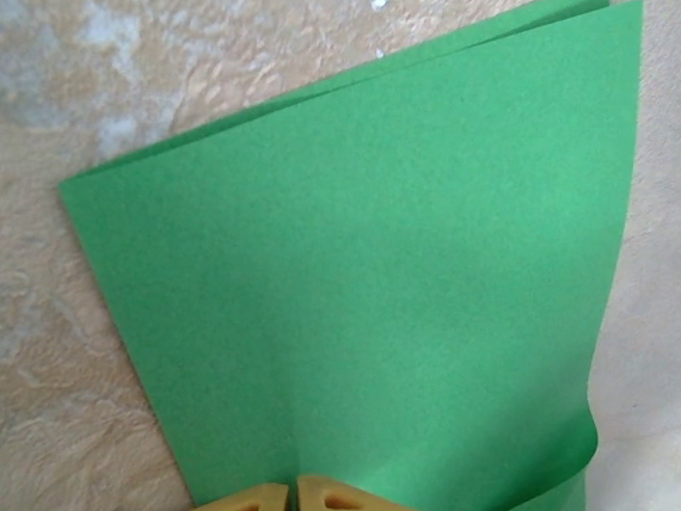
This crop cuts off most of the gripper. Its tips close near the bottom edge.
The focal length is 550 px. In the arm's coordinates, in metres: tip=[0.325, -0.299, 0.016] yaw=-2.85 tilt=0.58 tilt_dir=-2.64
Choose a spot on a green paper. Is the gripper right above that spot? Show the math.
Green paper: at (354, 273)
Going straight down, the gripper lands at: (286, 500)
Error right in the picture ~ 0.010 m
Error up in the picture ~ 0.040 m
Picture right, in the arm's axes = (cos(yaw), sin(yaw)) = (cos(-2.85), sin(-2.85)) = (-0.958, -0.287)
Picture up, in the arm's axes = (-sin(yaw), cos(yaw)) = (0.287, -0.958)
Move = error right * picture right + error up * picture up = 0.010 * (-0.958, -0.287) + 0.040 * (0.287, -0.958) = (0.002, -0.041) m
Target = tip + move = (0.325, -0.299) + (0.002, -0.041) = (0.327, -0.340) m
Length of the move = sqrt(0.002**2 + (-0.041)**2) = 0.041 m
Lined up (within 0.02 m)? 0.041 >= 0.02, so no
